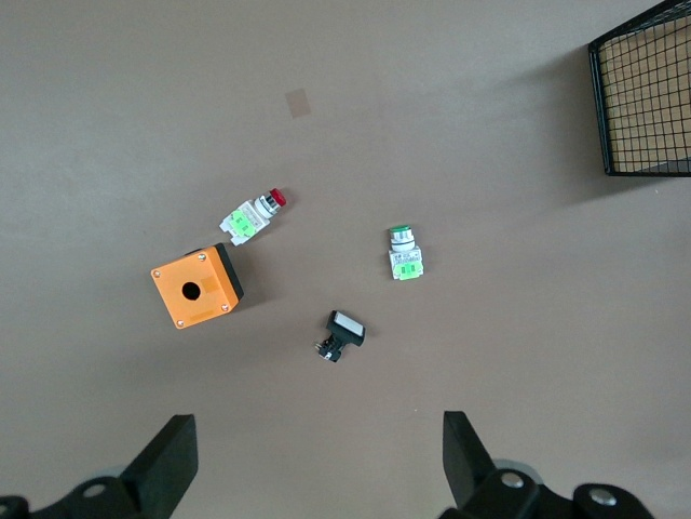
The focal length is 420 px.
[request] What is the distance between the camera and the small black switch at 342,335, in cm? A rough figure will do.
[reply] That's 53 centimeters.
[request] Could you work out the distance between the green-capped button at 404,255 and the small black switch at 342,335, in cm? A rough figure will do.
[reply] Close to 13 centimeters.
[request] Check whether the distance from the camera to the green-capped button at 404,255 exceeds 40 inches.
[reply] Nope
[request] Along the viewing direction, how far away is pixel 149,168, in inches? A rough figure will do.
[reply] 20 inches, roughly.
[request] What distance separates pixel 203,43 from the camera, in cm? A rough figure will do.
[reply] Maybe 48 centimeters.
